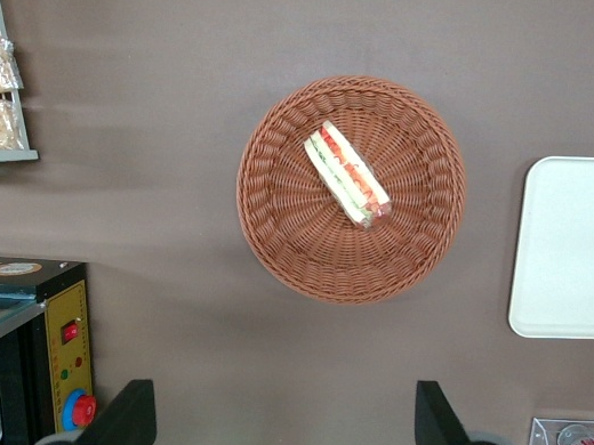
[request] How far into the scene is the basket seen at (410,240), counting from the camera? I need it in metres.
[reply] 0.615
[request] How far into the scene is the sandwich seen at (347,177), counting from the camera? I need it in metres.
[reply] 0.523
[request] How far into the scene is the spot at pixel (489,232), counting from the camera? I need it in metres.
[reply] 0.623
[request] How far into the scene is the spot at pixel (342,170), counting from the camera? I need it in metres.
[reply] 0.530
